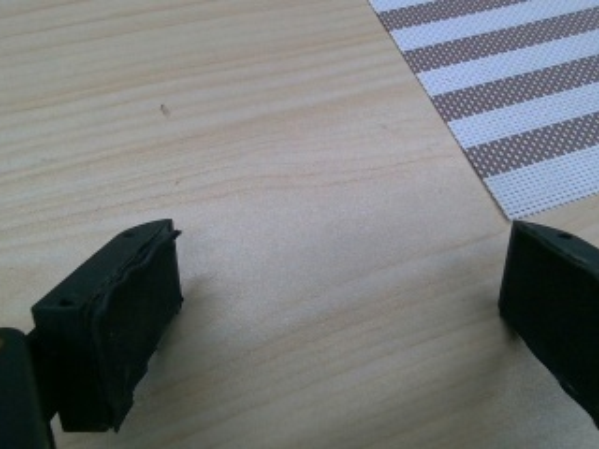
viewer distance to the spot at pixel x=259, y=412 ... 4 inches.
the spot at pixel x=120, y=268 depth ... 3 inches.
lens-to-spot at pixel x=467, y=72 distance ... 5 inches.
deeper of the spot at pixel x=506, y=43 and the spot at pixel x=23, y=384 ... The spot at pixel x=506, y=43.
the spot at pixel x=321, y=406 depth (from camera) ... 4 inches.
